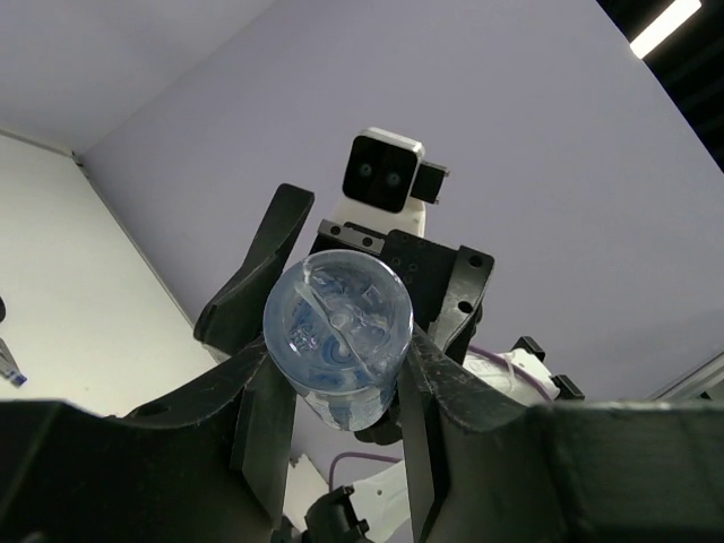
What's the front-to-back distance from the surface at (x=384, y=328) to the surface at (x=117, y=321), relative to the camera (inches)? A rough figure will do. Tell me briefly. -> Roughly 20 inches.
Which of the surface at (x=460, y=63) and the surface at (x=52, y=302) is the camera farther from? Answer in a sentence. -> It would be the surface at (x=460, y=63).
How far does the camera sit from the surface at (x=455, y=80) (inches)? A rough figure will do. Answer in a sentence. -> It's about 32 inches away.
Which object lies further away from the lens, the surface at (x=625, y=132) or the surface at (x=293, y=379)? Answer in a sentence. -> The surface at (x=625, y=132) sits farther back.
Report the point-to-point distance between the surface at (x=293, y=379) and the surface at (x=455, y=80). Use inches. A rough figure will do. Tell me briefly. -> Straight line: 32 inches.
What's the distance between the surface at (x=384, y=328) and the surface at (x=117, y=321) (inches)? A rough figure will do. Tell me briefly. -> Close to 25 inches.
